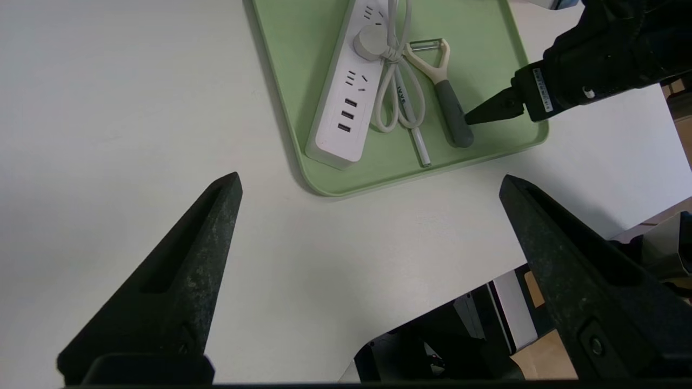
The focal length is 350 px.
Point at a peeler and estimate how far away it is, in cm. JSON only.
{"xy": [460, 130], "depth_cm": 40.8}
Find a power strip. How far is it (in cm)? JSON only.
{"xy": [335, 146], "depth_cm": 32.3}
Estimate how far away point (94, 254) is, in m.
0.26
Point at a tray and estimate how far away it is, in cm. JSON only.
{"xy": [299, 22], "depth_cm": 36.7}
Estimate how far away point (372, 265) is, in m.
0.35
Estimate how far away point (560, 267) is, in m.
0.09
